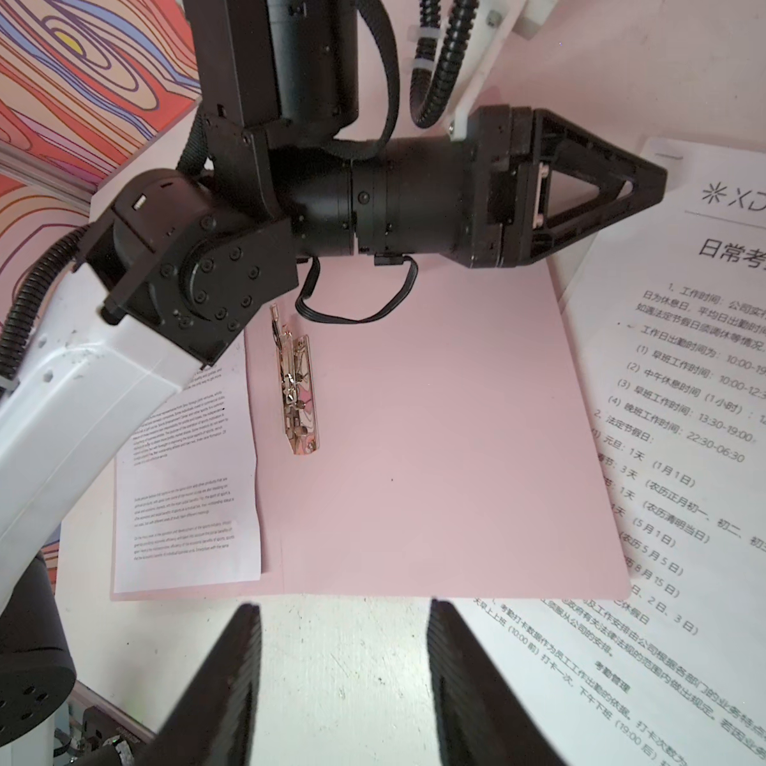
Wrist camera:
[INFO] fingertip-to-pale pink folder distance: 213 mm.
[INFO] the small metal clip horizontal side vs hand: Left.
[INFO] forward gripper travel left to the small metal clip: 312 mm.
